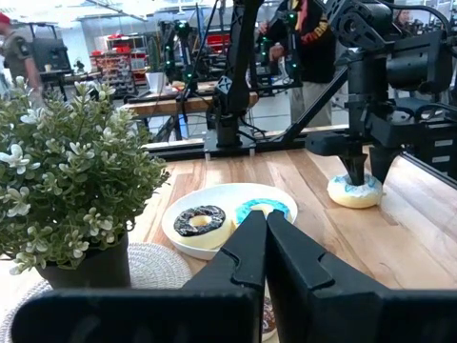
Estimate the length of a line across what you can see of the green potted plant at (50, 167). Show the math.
True span ~ 15.1 cm
Edge pixels: (41, 275), (57, 100)
Apparent span = sqrt((57 - 41)**2 + (275 - 100)**2) = 176 px
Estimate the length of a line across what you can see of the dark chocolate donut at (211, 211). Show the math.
True span ~ 6.9 cm
Edge pixels: (174, 227), (224, 213)
Apparent span = sqrt((224 - 174)**2 + (227 - 213)**2) = 52 px
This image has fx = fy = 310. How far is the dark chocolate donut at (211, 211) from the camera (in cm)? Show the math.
Depth = focal length * true span / apparent span = 310 * 6.9 / 52 = 41.1 cm
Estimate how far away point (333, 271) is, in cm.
6.5
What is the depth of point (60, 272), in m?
0.259
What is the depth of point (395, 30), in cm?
43.0
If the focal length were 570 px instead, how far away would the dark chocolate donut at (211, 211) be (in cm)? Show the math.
Depth = focal length * true span / apparent span = 570 * 6.9 / 52 = 75.6 cm
